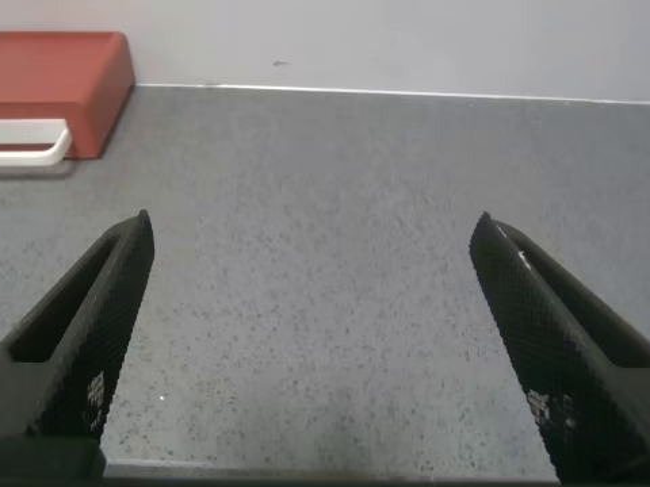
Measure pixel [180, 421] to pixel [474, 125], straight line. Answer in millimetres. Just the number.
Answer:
547
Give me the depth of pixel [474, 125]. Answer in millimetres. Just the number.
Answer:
646
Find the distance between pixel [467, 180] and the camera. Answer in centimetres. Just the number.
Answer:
55.0
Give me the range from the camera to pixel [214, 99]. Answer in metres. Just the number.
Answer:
0.644
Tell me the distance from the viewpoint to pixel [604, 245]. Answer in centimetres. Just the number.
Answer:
48.6
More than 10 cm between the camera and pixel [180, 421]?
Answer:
Yes
